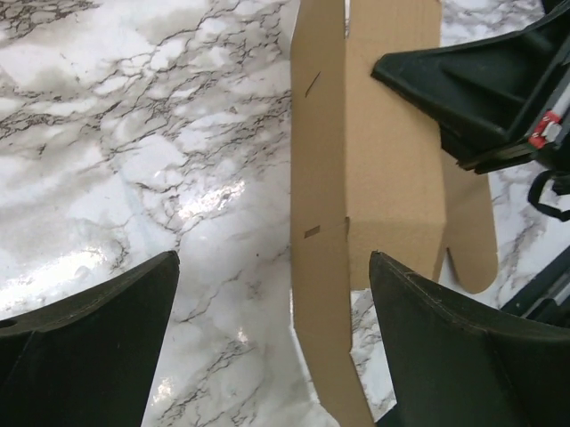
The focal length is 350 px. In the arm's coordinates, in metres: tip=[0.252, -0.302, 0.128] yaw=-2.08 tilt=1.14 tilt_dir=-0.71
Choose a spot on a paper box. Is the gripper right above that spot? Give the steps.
Paper box: pixel (320, 268)
Where the gripper would land: (215, 275)
Offset right in the image ≈ 0.051 m
Offset up in the image ≈ 0.002 m
Image right, in the arm's axes = (cos(yaw), sin(yaw)) = (cos(-2.08), sin(-2.08)) = (-0.487, -0.873)
Image up, in the arm's axes = (-sin(yaw), cos(yaw)) = (0.873, -0.487)
Move = offset right × image right + offset up × image up = 0.051 × (-0.487, -0.873) + 0.002 × (0.873, -0.487) = (-0.023, -0.045) m
Target = tip + move = (0.252, -0.302) + (-0.023, -0.045) = (0.229, -0.347) m
Length of the move = √((-0.023)² + (-0.045)²) = 0.051 m
Lined up (within 0.02 m)? 0.051 ≥ 0.02, so no
